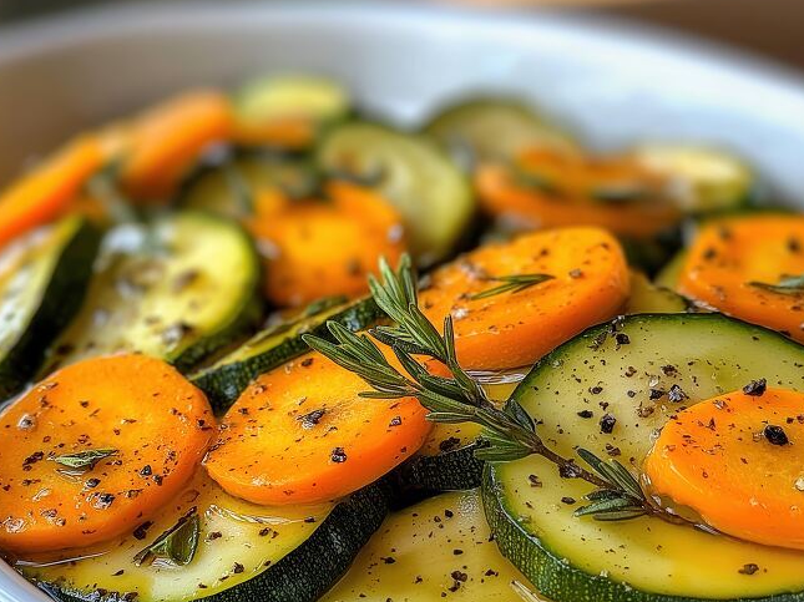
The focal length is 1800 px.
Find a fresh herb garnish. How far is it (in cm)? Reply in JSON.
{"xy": [460, 393], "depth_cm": 24.5}
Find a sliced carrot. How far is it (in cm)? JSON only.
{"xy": [779, 470], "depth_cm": 24.5}
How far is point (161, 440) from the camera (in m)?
0.27
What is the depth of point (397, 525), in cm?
26.3
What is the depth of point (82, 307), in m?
0.33
